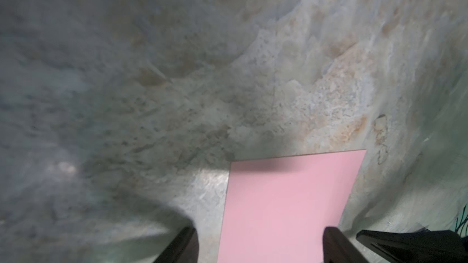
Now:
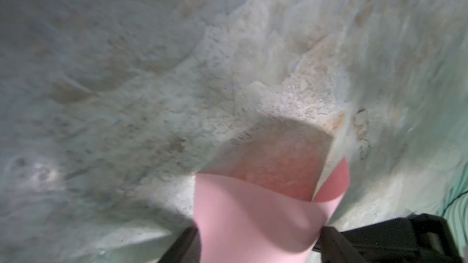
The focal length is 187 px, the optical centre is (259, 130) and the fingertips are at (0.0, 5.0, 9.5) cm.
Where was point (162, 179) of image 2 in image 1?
[207, 161]
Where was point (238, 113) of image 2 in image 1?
[275, 107]
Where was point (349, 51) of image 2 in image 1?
[374, 58]
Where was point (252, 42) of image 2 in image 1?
[294, 45]
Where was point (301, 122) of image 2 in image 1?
[328, 121]
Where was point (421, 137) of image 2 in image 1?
[436, 148]
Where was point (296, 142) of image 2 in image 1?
[322, 140]
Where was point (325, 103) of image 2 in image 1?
[350, 106]
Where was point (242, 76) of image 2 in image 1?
[283, 74]
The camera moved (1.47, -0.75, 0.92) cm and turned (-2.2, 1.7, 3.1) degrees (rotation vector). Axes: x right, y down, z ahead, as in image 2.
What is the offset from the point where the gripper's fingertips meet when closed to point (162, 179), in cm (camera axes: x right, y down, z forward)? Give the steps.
In image 1: (207, 161)
Lens distortion: small
With the camera's turn undone = (207, 161) rotated by (2.2, -1.7, -3.1) degrees = (203, 157)
Disparity in x = 203 − 162 = 41 px
Pixels from centre = 203 − 259 = -56 px
Depth = (focal length × move right − pixels from centre × move ahead) ÷ disparity = (187 × 1.47 − (-56) × 0.92) ÷ 41 = (274.89 − (-51.52)) ÷ 41 = 326.41 ÷ 41 = 8.0 cm
Right of the camera ≈ -4.2 cm
Down from the camera ≈ 1.9 cm
From the fingertips = (right, down, depth) − fingertips = (-4.2, 1.9, 8.0) − (0.0, 5.0, 9.5) = (-4.2, -3.1, -1.5) cm
Is that point where the fingertips would close? no
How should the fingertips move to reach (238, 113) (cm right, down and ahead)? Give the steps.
In image 1: (275, 107)
Lens distortion: small
With the camera's turn undone = (275, 107) rotated by (2.2, -1.7, -3.1) degrees = (268, 99)
Disparity in x = 268 − 238 = 30 px
Pixels from centre = 268 − 259 = 9 px
Depth = (focal length × move right − pixels from centre × move ahead) ÷ disparity = (187 × 1.47 − 9 × 0.92) ÷ 30 = (274.89 − 8.28) ÷ 30 = 266.61 ÷ 30 = 8.9 cm
Right of the camera = (x − centre x) × depth ÷ focal length = (238 − 259) × 8.9 ÷ 187 = -1.0 cm
Down from the camera = (y − centre y) × depth ÷ focal length = (113 − 130) × 8.9 ÷ 187 = -0.8 cm
From the fingertips = (right, down, depth) − fingertips = (-1.0, -0.8, 8.9) − (0.0, 5.0, 9.5) = (-1.0, -5.8, -0.6) cm
Is that point where the fingertips would close? no
